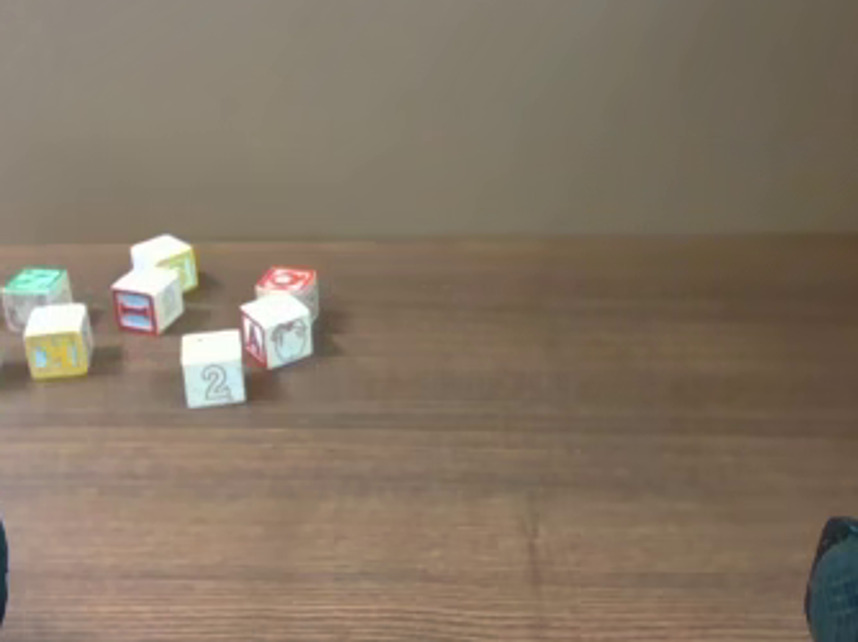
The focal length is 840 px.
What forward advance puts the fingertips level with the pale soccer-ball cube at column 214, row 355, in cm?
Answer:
Roughly 29.8 centimetres.
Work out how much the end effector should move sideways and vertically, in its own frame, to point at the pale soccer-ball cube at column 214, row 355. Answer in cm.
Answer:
Left by 10.2 centimetres, then down by 15.7 centimetres.
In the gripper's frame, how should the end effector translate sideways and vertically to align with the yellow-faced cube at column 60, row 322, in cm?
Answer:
Left by 19.5 centimetres, then down by 15.6 centimetres.
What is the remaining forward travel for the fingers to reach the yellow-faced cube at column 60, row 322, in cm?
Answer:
Roughly 33.0 centimetres.
